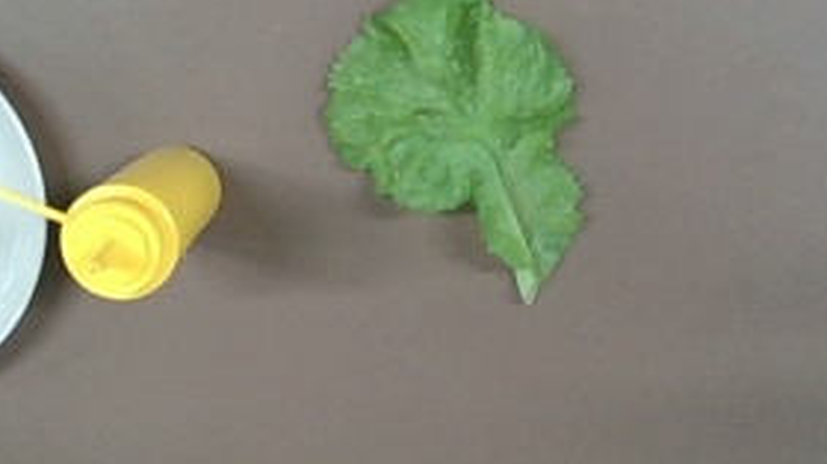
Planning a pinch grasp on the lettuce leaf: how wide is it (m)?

0.14

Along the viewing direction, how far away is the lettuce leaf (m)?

0.57

